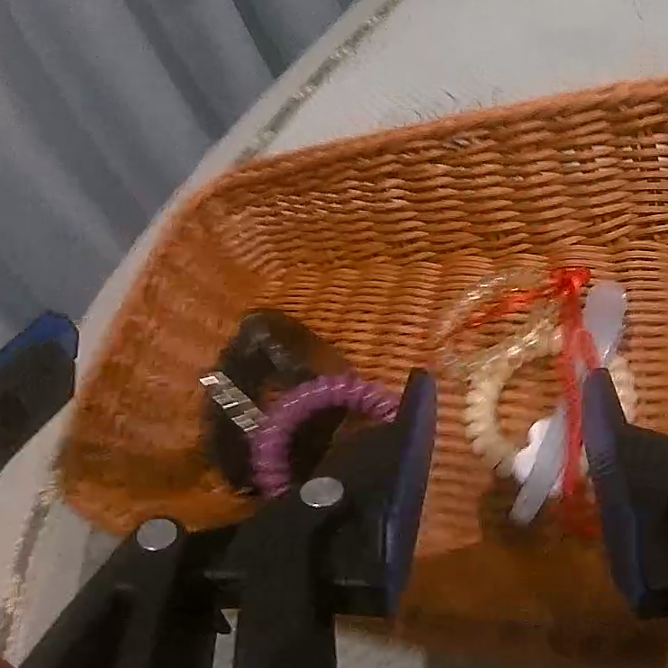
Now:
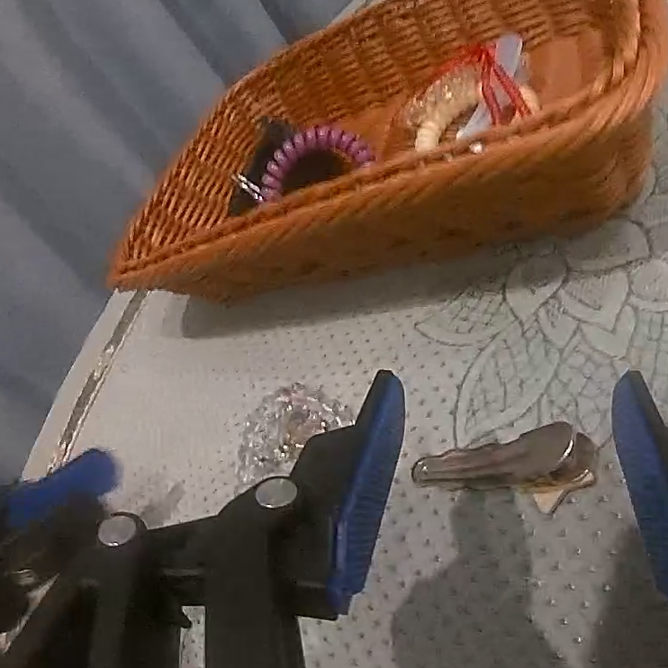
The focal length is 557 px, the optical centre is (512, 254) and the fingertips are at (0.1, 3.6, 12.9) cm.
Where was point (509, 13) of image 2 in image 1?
[581, 192]
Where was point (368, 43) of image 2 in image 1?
[382, 182]
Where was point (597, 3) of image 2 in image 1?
out of view
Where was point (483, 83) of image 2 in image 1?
[562, 337]
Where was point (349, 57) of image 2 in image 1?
[355, 193]
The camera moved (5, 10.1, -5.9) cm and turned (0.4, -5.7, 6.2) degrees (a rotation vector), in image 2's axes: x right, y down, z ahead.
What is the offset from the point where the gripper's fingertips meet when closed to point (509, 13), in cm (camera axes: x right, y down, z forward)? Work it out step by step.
Match in image 1: (581, 192)
Lens distortion: too large to triangulate
Estimated depth ≈ 27.9 cm
Right of the camera ≈ -0.2 cm
Down from the camera ≈ -12.9 cm
Offset = (right, down, depth) - fingertips = (-0.2, -12.9, 27.9) - (0.1, 3.6, 12.9) = (-0.3, -16.5, 15.0) cm
Is that point where the fingertips would close? no
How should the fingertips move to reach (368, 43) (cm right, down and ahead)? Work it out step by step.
Match in image 1: (382, 182)
Lens distortion: too large to triangulate
Estimated depth ≈ 30.9 cm
Right of the camera ≈ -8.6 cm
Down from the camera ≈ -12.7 cm
Offset = (right, down, depth) - fingertips = (-8.6, -12.7, 30.9) - (0.1, 3.6, 12.9) = (-8.7, -16.3, 18.0) cm
Is that point where the fingertips would close? no
